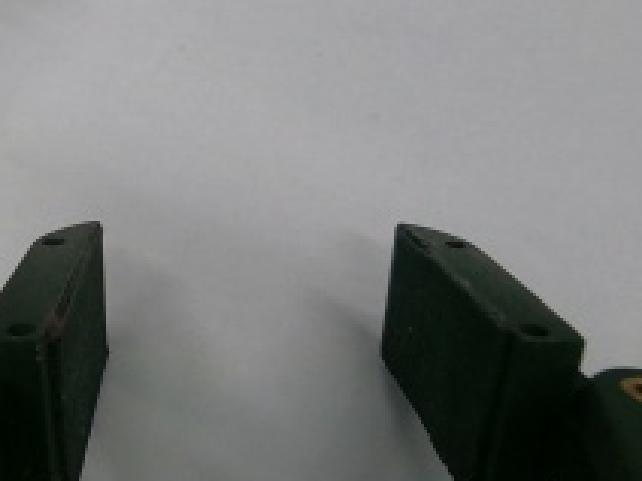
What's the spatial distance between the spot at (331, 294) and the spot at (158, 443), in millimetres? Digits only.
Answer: 39
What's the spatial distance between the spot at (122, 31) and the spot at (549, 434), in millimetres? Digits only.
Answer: 118
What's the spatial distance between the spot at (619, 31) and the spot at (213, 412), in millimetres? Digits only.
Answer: 130
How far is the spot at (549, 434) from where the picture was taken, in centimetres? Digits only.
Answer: 7.2
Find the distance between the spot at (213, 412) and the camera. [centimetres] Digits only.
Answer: 10.2
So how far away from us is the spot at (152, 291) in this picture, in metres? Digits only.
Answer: 0.111
